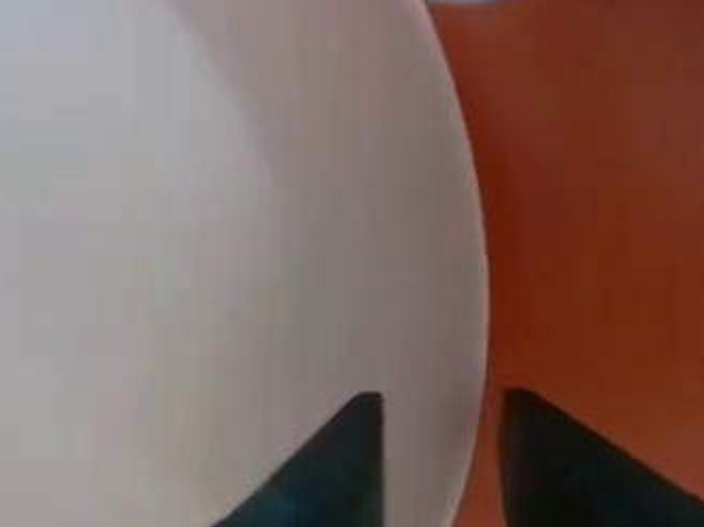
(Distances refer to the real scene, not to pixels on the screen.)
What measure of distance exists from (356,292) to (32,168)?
70 mm

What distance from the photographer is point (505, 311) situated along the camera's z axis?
0.418 ft

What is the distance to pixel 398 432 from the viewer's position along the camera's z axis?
123 mm

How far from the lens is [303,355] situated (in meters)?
0.129

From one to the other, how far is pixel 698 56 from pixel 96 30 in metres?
0.107

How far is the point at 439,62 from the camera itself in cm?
11.4

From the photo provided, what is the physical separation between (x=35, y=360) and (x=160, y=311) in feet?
0.105

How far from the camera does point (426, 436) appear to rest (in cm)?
12.1

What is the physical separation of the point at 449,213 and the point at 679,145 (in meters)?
0.041

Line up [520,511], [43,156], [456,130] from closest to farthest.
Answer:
[520,511]
[456,130]
[43,156]

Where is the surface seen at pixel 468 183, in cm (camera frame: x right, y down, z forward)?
(2.0, -1.3, 11.5)

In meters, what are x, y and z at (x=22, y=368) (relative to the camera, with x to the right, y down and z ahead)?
(-0.070, 0.022, 0.145)

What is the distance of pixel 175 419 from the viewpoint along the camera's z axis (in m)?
0.137

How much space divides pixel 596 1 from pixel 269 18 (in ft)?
0.185

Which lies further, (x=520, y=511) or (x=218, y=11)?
(x=218, y=11)

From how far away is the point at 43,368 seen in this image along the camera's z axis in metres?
0.144

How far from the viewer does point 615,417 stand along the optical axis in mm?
124

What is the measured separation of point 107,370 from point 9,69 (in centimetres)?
6.2

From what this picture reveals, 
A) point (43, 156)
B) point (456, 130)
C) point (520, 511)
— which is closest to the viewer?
point (520, 511)

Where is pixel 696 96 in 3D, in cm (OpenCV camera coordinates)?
(5.8, -2.8, 11.4)

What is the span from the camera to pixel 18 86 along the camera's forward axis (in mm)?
138

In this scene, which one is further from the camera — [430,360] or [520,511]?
[430,360]
